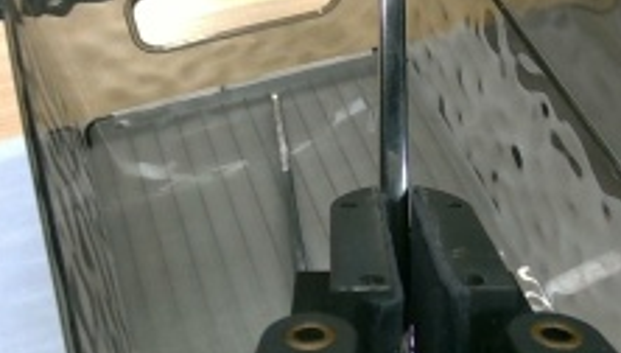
Does pixel x=320, y=37 lie farther from the camera than the bin at x=76, y=281? Return a boolean. -> True
Camera-to-pixel x=62, y=63 range? In m, please. Round it. -> 0.23 m.
I'm wondering how far pixel x=476, y=60 is from the bin at x=76, y=281. In m, please. Round it. -> 0.16 m.
What distance separates pixel x=37, y=278 from the camera? In m, please. Round it. -> 0.22 m.
